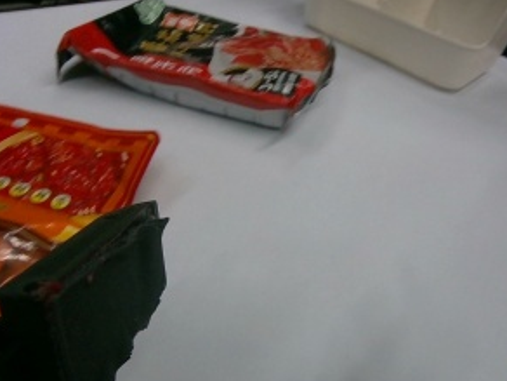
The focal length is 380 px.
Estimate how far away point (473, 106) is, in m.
0.38
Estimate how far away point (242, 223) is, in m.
0.22
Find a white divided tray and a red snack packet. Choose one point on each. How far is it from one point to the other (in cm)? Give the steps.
White divided tray: at (447, 39), depth ≈ 36.1 cm
Red snack packet: at (243, 72), depth ≈ 28.5 cm
Gap across the image ≈ 19.2 cm
Depth gap = 36.1 - 28.5 = 7.6 cm
Distance = √(gap across the image² + depth gap²) = √(19.2² + 7.6²) = 20.6 cm
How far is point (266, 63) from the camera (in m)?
0.29
